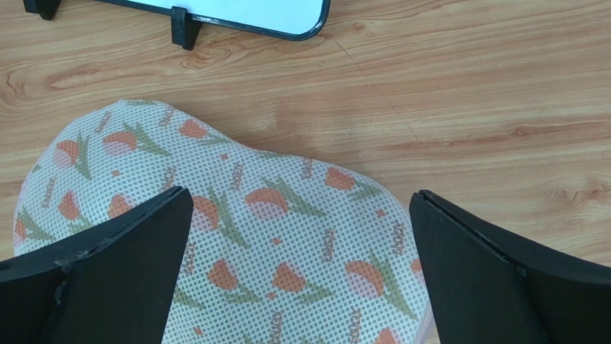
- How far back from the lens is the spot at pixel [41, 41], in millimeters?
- That's 360 millimeters.
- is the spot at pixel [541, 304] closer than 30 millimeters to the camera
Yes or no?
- no
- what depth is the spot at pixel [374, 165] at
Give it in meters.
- It's roughly 0.321 meters from the lens.
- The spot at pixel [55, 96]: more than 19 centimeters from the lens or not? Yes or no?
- yes
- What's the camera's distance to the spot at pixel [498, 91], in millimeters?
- 323 millimeters, roughly.
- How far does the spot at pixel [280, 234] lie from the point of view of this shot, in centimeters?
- Depth: 27.0 centimeters.
